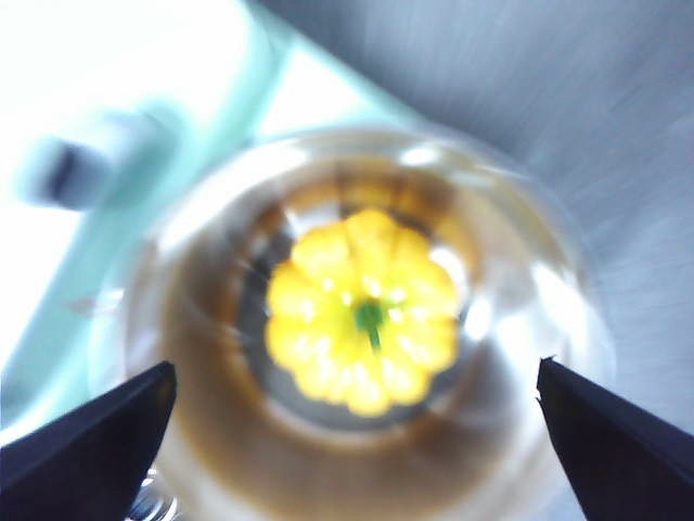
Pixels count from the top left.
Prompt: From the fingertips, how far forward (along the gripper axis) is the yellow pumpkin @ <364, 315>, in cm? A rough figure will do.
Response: around 6 cm

